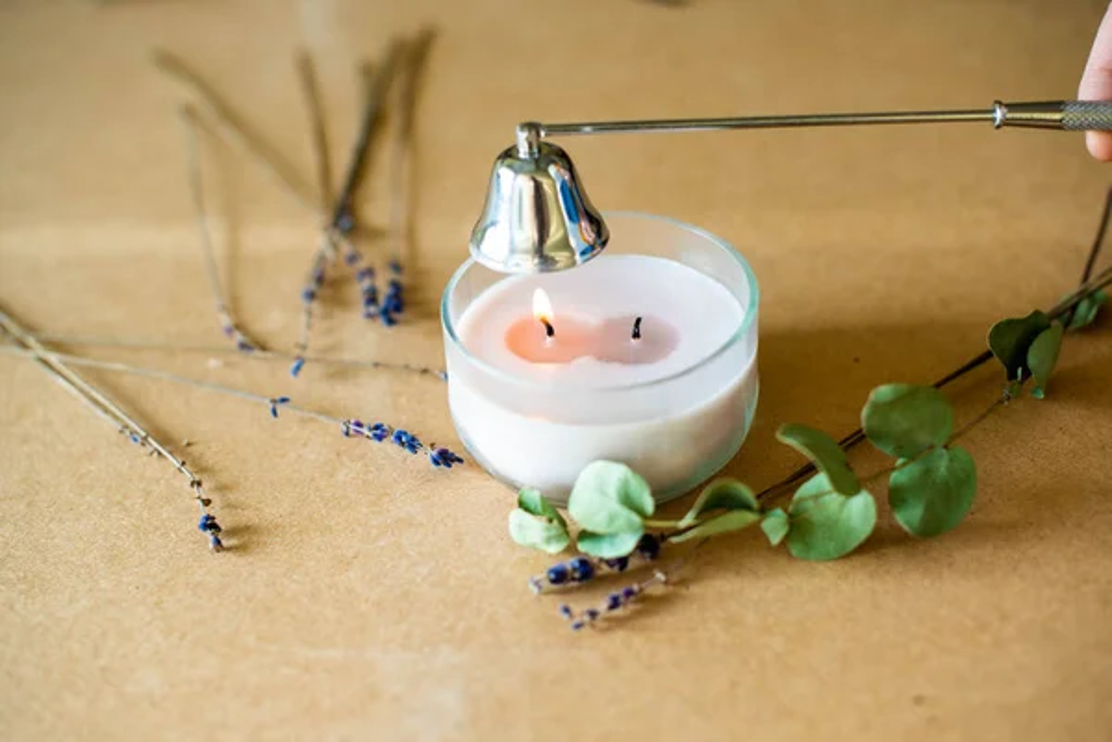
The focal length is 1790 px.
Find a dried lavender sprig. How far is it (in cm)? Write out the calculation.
Position in the image: (254, 355)
Edges: (36, 336), (447, 377)
Apparent size = √((447 - 36)² + (377 - 336)²) = 413 px
True size ≈ 15.6 cm
Depth = focal length · true size / apparent size = 1790 · 15.6 / 413 = 67.6 cm
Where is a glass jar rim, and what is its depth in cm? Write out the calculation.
Position in the image: (619, 386)
Edges: (456, 345), (757, 290)
Apparent size = √((757 - 456)² + (345 - 290)²) = 306 px
True size ≈ 9.6 cm
Depth = focal length · true size / apparent size = 1790 · 9.6 / 306 = 56.2 cm
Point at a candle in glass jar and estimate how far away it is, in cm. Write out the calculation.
Position in the image: (605, 370)
Edges: (449, 381), (753, 358)
Apparent size = √((753 - 449)² + (381 - 358)²) = 305 px
True size ≈ 9.7 cm
Depth = focal length · true size / apparent size = 1790 · 9.7 / 305 = 56.9 cm
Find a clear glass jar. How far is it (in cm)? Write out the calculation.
Position in the image: (612, 412)
Edges: (456, 427), (753, 345)
Apparent size = √((753 - 456)² + (427 - 345)²) = 308 px
True size ≈ 9.6 cm
Depth = focal length · true size / apparent size = 1790 · 9.6 / 308 = 55.8 cm
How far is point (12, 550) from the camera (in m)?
0.577
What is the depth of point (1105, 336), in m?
0.637
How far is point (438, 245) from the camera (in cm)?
72.6
